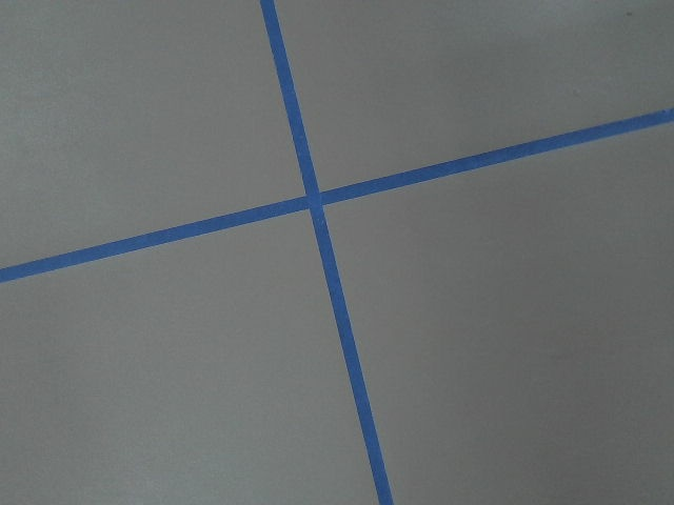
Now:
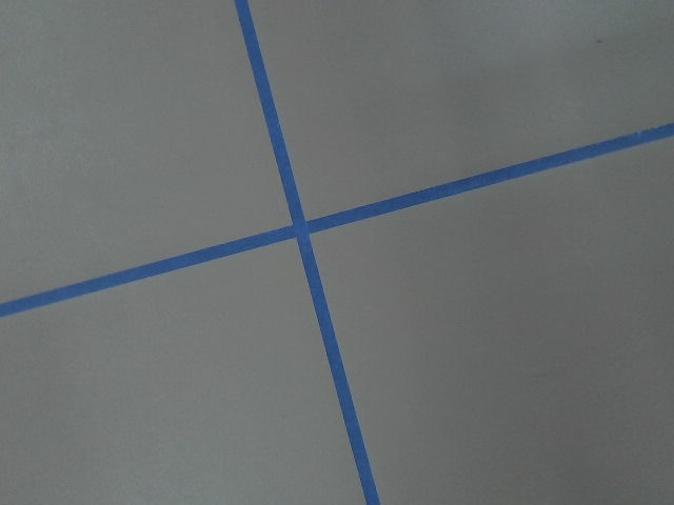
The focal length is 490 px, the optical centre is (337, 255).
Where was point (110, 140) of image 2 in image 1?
[119, 102]
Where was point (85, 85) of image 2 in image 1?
[95, 45]
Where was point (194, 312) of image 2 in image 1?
[202, 283]
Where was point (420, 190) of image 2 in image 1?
[439, 164]
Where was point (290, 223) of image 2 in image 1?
[303, 194]
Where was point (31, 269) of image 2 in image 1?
[35, 234]
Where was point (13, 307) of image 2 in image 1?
[16, 273]
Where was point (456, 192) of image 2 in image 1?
[476, 166]
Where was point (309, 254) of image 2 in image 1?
[322, 226]
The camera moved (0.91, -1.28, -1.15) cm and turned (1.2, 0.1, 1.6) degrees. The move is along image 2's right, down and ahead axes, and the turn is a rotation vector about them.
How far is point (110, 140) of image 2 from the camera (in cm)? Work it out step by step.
Same point in image 1: (119, 102)
Lens distortion: small
With the camera's turn undone = (119, 102) rotated by (-1.2, -0.1, -1.6) degrees = (115, 119)
Shift in y = 119 − 140 = -21 px
Pixels from centre = 119 − 255 = -136 px
Depth = (focal length × move down − pixels from centre × move ahead) ÷ shift = (490 × (-1.28) − (-136) × (-1.15)) ÷ (-21) = (-627.2 − 156.4) ÷ (-21) = -783.6 ÷ (-21) = 37.3 cm
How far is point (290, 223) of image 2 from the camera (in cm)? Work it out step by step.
Same point in image 1: (303, 194)
Lens distortion: small
With the camera's turn undone = (303, 194) rotated by (-1.2, -0.1, -1.6) degrees = (301, 205)
Shift in y = 205 − 223 = -18 px
Pixels from centre = 205 − 255 = -50 px
Depth = (focal length × move down − pixels from centre × move ahead) ÷ shift = (490 × (-1.28) − (-50) × (-1.15)) ÷ (-18) = (-627.2 − 57.5) ÷ (-18) = -684.7 ÷ (-18) = 38.0 cm
